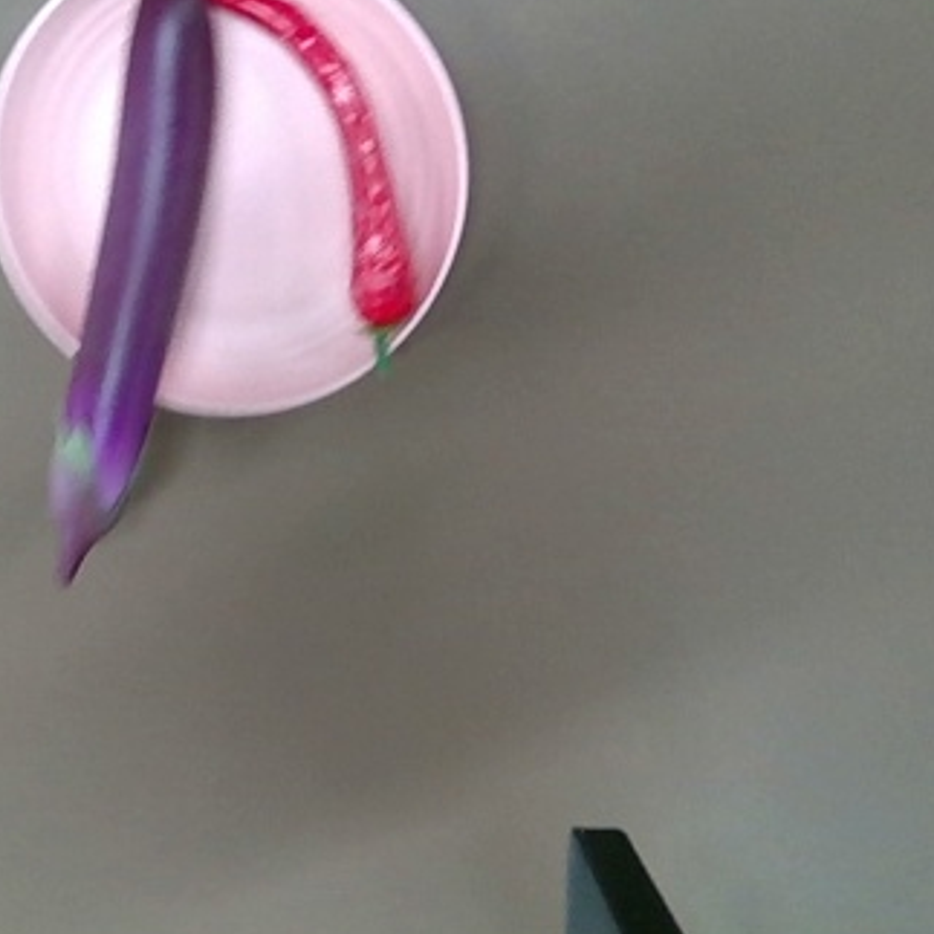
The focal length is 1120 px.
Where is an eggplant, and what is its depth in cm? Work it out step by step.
Position in the image: (166, 125)
Edge pixels: (95, 271), (183, 288)
Size in pixels = sqrt((183 - 95)^2 + (288 - 271)^2) = 90 px
Real size ≈ 3.6 cm
Distance = focal length * real size / size in pixels = 1120 * 3.6 / 90 = 44.8 cm
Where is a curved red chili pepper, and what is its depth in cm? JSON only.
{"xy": [383, 293], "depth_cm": 47.0}
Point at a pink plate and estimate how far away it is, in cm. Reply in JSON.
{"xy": [267, 336], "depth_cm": 49.8}
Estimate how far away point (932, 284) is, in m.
0.497
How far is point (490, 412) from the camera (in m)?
0.520
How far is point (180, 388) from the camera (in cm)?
49.5
